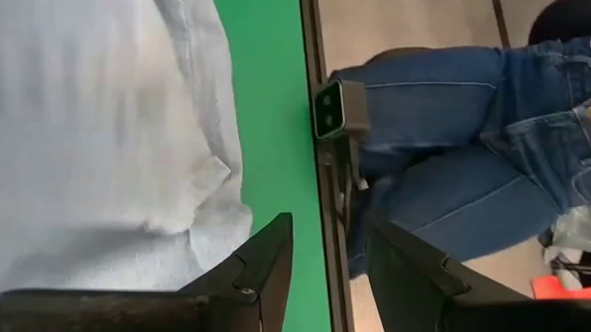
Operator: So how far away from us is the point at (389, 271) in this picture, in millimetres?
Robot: 79mm
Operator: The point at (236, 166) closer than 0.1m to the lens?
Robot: no
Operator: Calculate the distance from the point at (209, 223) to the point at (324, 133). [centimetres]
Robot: 11.8cm
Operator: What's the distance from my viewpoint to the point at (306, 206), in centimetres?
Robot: 28.3cm
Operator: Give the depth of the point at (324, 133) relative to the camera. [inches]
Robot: 10.7in
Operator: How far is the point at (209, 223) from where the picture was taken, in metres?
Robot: 0.235m
